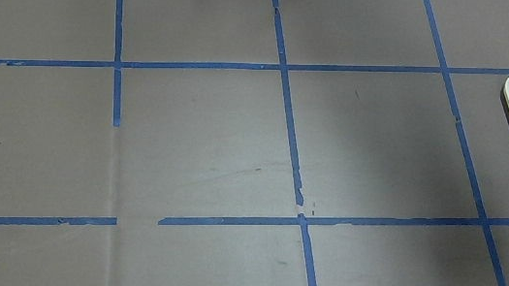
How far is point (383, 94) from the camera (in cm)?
96.5
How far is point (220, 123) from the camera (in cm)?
93.3
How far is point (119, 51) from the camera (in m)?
0.982
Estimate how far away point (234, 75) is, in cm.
97.3
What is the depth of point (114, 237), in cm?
84.1
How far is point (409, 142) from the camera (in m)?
0.935
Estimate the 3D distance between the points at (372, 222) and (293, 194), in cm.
10.6
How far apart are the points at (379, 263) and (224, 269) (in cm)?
19.3
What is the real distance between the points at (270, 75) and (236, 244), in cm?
26.7
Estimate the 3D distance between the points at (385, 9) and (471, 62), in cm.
14.9
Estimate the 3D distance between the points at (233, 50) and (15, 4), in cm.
33.6
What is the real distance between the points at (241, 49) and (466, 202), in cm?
36.9
